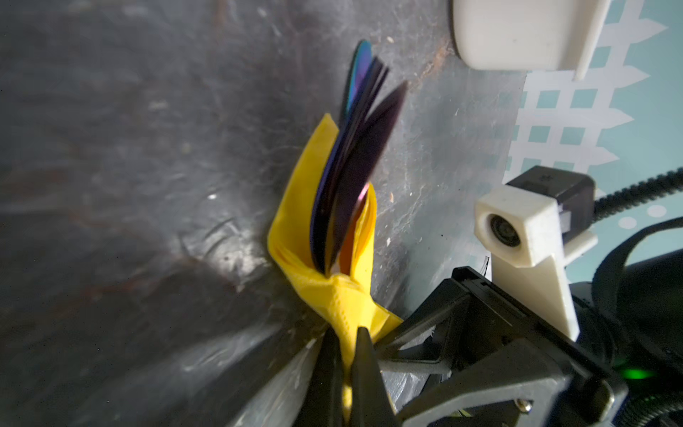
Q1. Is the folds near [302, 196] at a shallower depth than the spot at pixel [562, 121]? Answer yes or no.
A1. Yes.

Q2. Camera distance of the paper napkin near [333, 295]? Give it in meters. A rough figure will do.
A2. 0.08 m.

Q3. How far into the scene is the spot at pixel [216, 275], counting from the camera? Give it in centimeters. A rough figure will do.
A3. 6 cm.

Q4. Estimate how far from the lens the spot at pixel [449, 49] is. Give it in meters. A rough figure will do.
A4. 0.15 m.

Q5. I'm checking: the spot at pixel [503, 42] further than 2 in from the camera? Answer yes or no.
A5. Yes.

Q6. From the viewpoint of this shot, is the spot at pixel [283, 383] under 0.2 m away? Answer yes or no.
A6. Yes.

